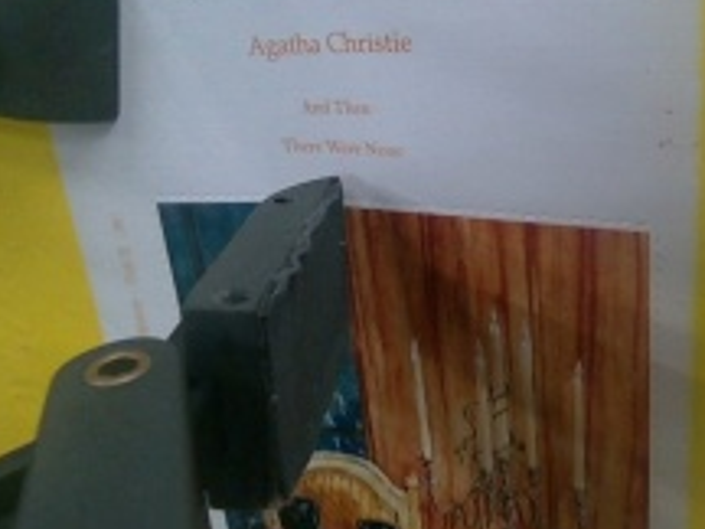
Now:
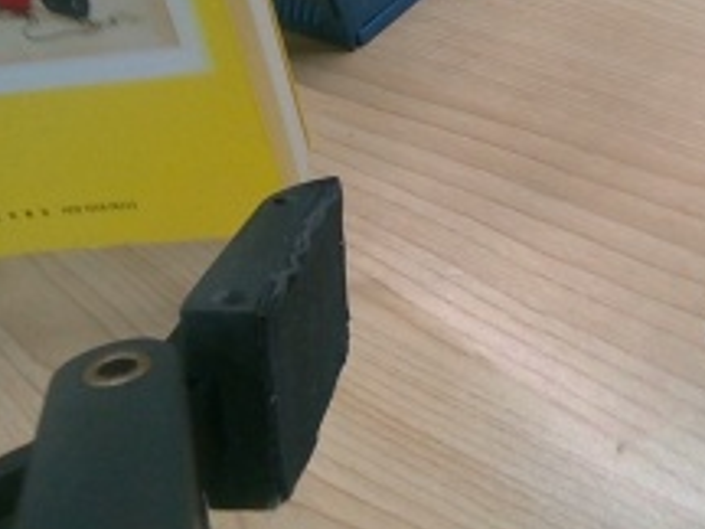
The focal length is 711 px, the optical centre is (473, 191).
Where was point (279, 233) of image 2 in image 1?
on the gripper
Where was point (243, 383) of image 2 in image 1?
on the gripper
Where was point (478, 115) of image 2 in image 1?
hidden
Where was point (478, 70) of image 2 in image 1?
hidden
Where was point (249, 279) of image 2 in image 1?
on the gripper
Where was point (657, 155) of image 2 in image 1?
out of view
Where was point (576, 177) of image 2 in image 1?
out of view
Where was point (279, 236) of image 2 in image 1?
on the gripper
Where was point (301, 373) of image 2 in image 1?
on the gripper
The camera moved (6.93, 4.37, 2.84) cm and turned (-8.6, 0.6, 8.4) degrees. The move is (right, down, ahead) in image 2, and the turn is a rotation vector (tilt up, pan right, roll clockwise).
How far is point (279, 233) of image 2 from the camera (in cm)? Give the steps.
Same point in image 1: it moves with the camera, so can't triangulate
Estimated depth ≈ 8.5 cm
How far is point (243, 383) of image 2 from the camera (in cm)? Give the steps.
Same point in image 1: it moves with the camera, so can't triangulate
Estimated depth ≈ 7.0 cm
